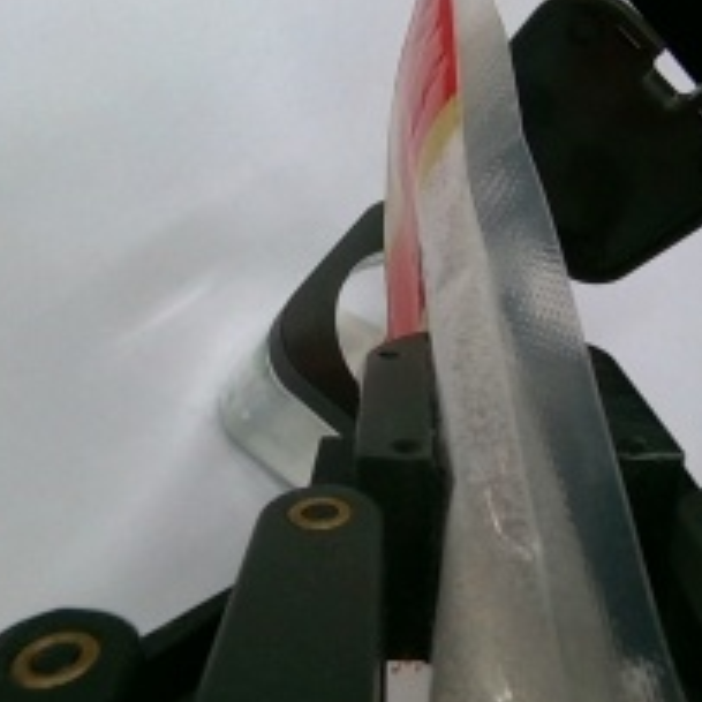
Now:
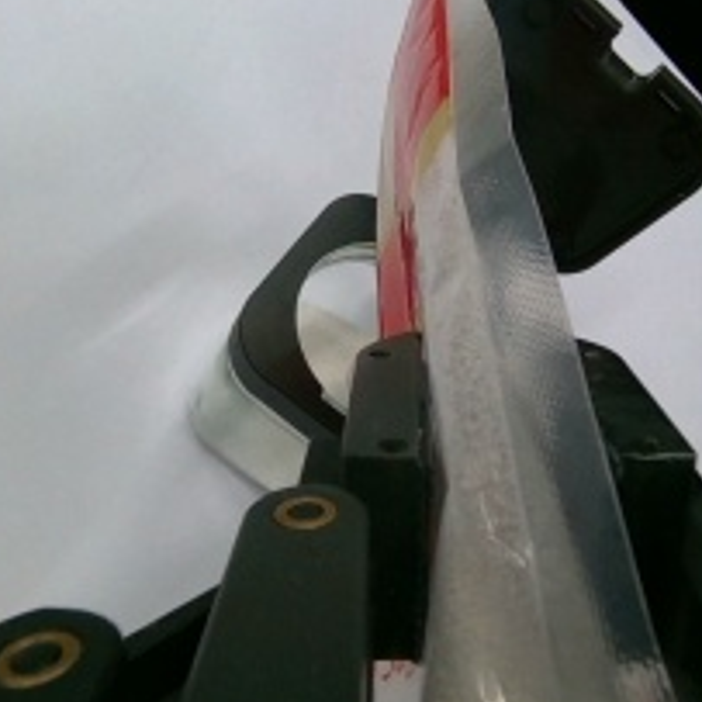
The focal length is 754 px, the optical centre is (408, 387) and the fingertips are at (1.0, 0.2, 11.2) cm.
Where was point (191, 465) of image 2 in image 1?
[220, 460]
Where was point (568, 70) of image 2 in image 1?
[611, 86]
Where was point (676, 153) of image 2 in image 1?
out of view
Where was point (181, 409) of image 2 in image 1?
[211, 406]
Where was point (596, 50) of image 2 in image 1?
[640, 68]
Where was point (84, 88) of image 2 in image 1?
[119, 86]
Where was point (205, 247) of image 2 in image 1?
[238, 246]
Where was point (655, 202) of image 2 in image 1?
[689, 216]
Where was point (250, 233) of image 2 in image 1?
[283, 233]
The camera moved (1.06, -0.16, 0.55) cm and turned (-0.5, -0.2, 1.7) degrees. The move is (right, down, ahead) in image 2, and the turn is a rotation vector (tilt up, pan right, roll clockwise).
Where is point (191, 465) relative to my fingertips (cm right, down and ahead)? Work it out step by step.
Match in image 1: (220, 460)
Lens distortion: small
Corrected for the turn = (220, 460) rotated by (0.5, 0.2, -1.7) degrees = (225, 459)
Disparity in x = 225 - 191 = 34 px
Pixels from centre = 225 - 408 = -183 px
Depth = (focal length · move right - pixels from centre · move ahead) / disparity = (754 · 1.06 - (-183) · 0.55) / 34 = (799.24 - (-100.65)) / 34 = 899.89 / 34 = 26.5 cm
Right of the camera = (x - centre x) · depth / focal length = (191 - 408) · 26.5 / 754 = -7.6 cm
Down from the camera = (y - centre y) · depth / focal length = (465 - 387) · 26.5 / 754 = 2.7 cm
Offset = (right, down, depth) - fingertips = (-7.6, 2.7, 26.5) - (1.0, 0.2, 11.2) = (-8.6, 2.5, 15.3) cm
Between the fingers? no
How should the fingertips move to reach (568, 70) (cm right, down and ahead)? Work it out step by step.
Match in image 1: (611, 86)
Lens distortion: small
Corrected for the turn = (611, 86) rotated by (0.5, 0.2, -1.7) degrees = (605, 72)
Disparity in x = 605 - 568 = 37 px
Pixels from centre = 605 - 408 = 197 px
Depth = (focal length · move right - pixels from centre · move ahead) / disparity = (754 · 1.06 - 197 · 0.55) / 37 = (799.24 - 108.35) / 37 = 690.89 / 37 = 18.7 cm
Right of the camera = (x - centre x) · depth / focal length = (568 - 408) · 18.7 / 754 = 4.0 cm
Down from the camera = (y - centre y) · depth / focal length = (70 - 387) · 18.7 / 754 = -7.9 cm
Offset = (right, down, depth) - fingertips = (4.0, -7.9, 18.7) - (1.0, 0.2, 11.2) = (3.0, -8.1, 7.5) cm
Between the fingers? no
